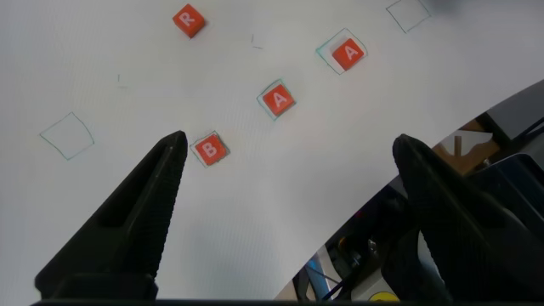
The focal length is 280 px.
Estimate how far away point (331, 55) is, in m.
0.382
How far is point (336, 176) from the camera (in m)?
0.373
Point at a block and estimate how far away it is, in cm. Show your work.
Pixel: (348, 53)
Edge pixels: (338, 63), (357, 46)
Span in pixels = √((357 − 338)² + (63 − 46)²) = 25 px
True span ≈ 3.3 cm
Distance = focal length × true span / span in pixels = 280 × 3.3 / 25 = 37.0 cm
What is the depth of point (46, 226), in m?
0.344
